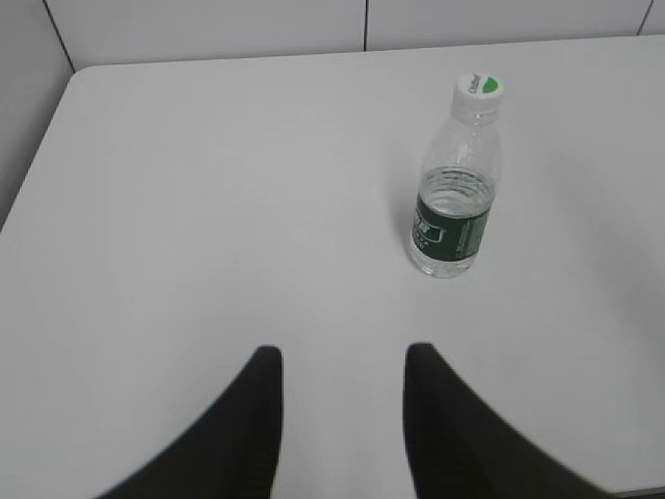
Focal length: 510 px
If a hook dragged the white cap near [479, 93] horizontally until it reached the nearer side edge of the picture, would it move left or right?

right

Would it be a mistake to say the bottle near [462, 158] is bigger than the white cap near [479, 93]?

no

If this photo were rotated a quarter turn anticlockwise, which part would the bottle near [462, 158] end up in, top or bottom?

top

